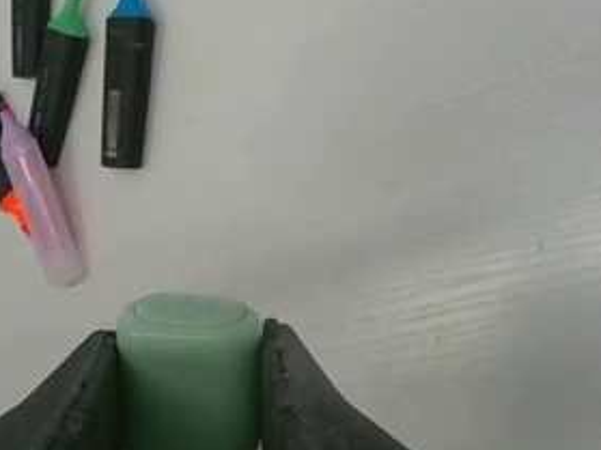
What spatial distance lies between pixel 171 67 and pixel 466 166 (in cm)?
16.2

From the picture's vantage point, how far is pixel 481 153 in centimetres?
30.5

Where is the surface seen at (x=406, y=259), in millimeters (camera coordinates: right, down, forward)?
(39, 13, 322)

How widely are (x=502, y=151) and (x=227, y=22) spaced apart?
0.146 m

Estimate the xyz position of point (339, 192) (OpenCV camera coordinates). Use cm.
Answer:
(1.5, -1.3, 34.1)

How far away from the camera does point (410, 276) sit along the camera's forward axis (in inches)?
12.60

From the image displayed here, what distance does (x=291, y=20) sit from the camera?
35.8 centimetres

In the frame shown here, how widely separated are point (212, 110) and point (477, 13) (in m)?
0.130

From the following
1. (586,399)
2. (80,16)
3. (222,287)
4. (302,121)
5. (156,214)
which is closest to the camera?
(586,399)

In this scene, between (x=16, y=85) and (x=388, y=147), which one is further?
(x=16, y=85)

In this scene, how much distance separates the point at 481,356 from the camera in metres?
0.302

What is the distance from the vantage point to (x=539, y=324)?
11.40 inches

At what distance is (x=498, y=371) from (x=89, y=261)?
22.6 centimetres

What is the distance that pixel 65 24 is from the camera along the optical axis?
43.3cm

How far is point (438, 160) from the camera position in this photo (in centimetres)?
31.5

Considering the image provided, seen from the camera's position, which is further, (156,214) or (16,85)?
(16,85)

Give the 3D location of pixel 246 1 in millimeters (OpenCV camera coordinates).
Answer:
(-24, -98, 374)

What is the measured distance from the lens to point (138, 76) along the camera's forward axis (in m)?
0.404

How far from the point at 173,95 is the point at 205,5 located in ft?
0.146

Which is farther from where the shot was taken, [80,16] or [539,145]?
[80,16]

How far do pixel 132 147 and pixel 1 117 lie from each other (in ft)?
0.366

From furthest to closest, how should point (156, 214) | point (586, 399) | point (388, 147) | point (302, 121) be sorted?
point (156, 214), point (302, 121), point (388, 147), point (586, 399)

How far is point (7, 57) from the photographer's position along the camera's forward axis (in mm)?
487
